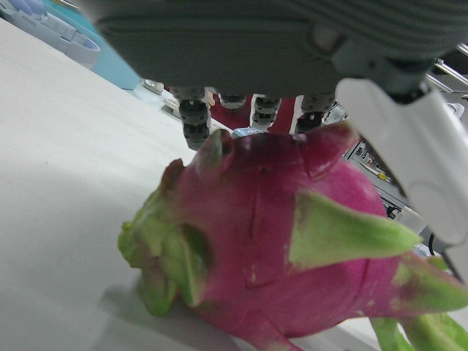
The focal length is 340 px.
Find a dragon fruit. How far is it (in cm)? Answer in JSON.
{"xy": [268, 233], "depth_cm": 12.3}
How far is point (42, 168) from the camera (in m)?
0.208
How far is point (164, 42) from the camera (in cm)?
8.3
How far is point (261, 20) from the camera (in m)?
0.074
